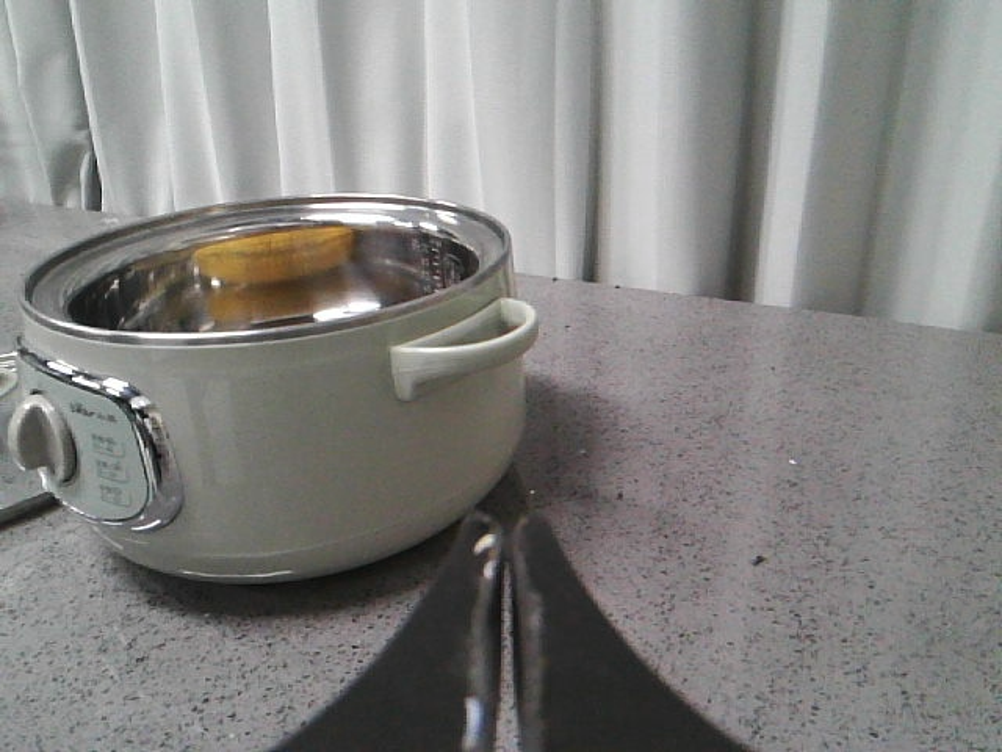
The real width of the pot is roughly 222 mm.
The true length of the handle @ (489, 336), not its pixel size, is 66 mm.
